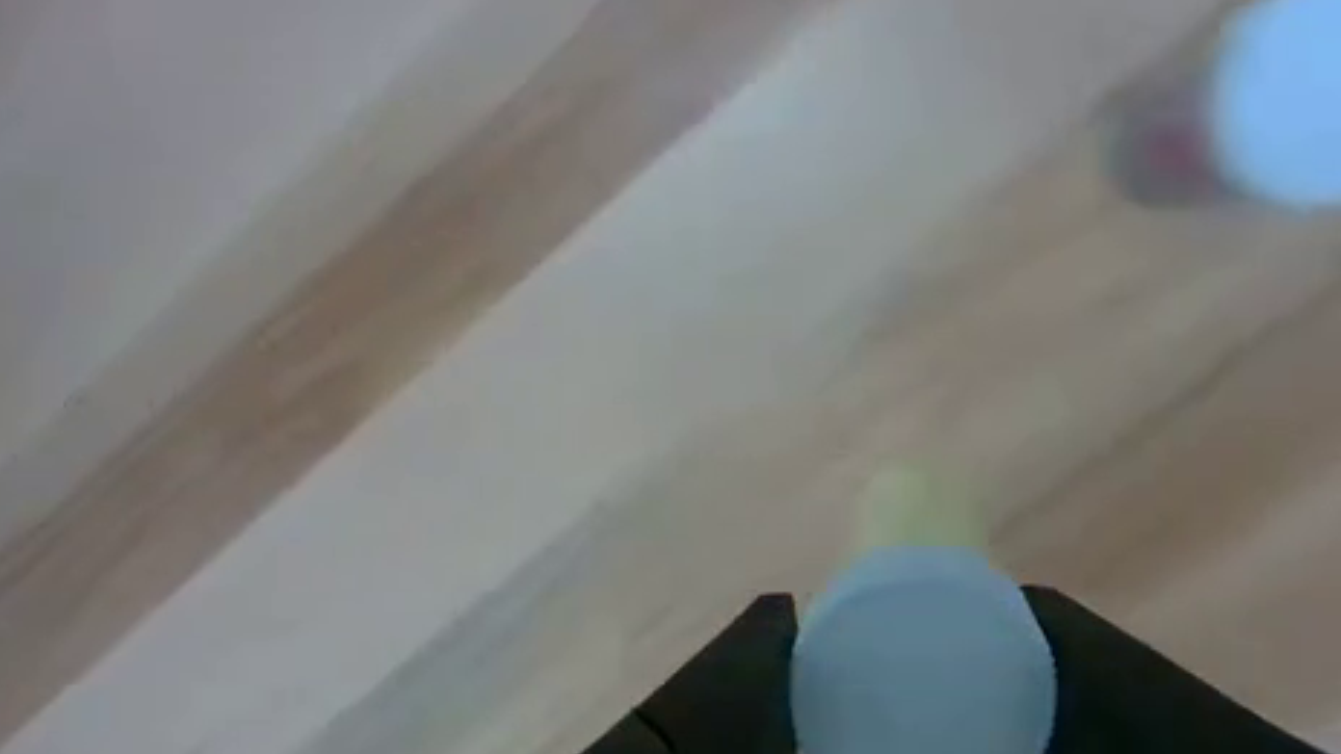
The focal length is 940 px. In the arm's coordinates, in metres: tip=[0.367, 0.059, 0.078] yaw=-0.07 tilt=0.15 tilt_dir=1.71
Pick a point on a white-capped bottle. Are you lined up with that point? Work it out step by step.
White-capped bottle: at (923, 677)
Where the gripper would land: (899, 637)
Gap right in the image ~ 0.002 m
Gap up in the image ~ 0.004 m
Image right, in the arm's axes = (cos(yaw), sin(yaw)) = (cos(-0.07), sin(-0.07)) = (0.998, -0.070)
Image up, in the arm's axes = (-sin(yaw), cos(yaw)) = (0.070, 0.998)
Move = gap right * image right + gap up * image up = 0.002 * (0.998, -0.070) + 0.004 * (0.070, 0.998) = (0.002, 0.004) m
Target = tip + move = (0.367, 0.059) + (0.002, 0.004) = (0.369, 0.063) m
Length of the move = sqrt(0.002**2 + 0.004**2) = 0.004 m
Lined up (within 0.02 m)? 0.004 < 0.02, so yes
